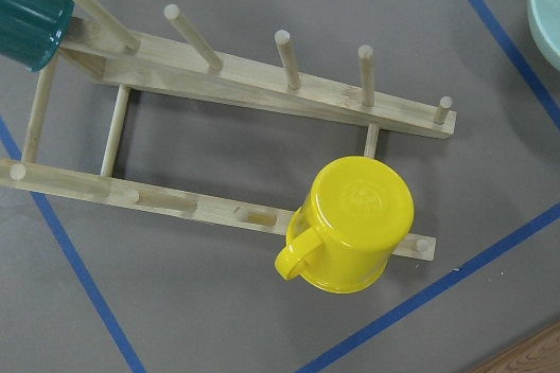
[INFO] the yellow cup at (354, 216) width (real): 6.1 cm
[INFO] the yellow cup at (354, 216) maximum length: 9.6 cm
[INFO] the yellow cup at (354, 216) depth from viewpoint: 29.3 cm
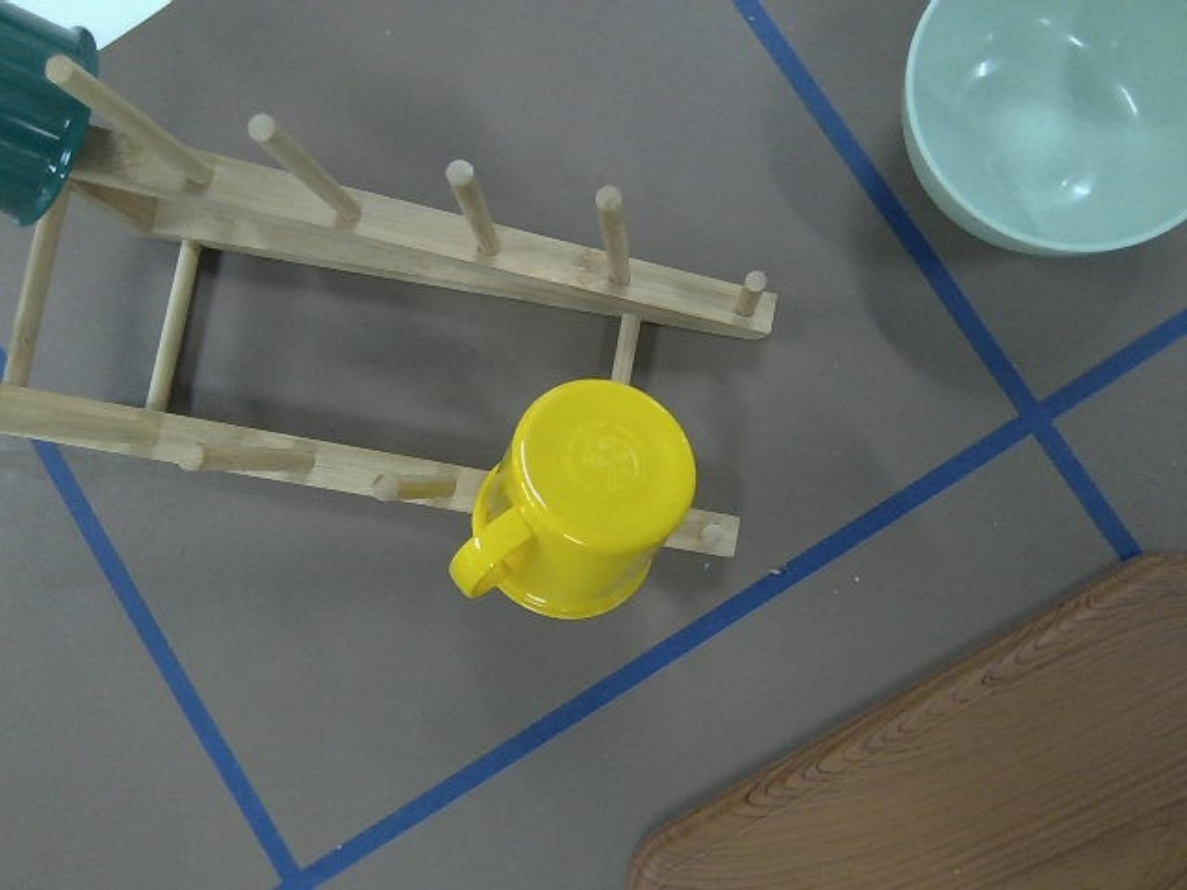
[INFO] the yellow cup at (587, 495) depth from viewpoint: 28.8 cm
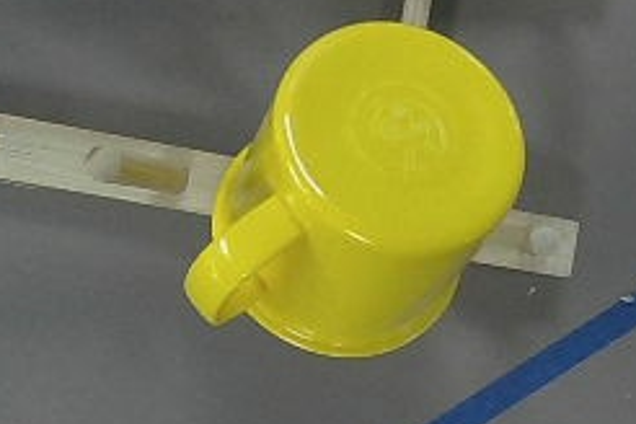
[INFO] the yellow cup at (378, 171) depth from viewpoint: 29.2 cm
